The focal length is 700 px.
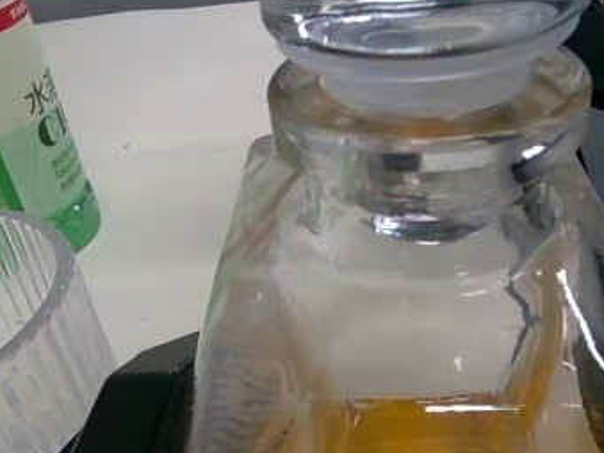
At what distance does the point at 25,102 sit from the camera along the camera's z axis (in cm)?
27.5

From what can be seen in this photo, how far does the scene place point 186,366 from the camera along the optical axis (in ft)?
0.254

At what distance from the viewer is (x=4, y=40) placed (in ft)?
0.868

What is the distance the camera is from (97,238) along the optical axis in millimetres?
322
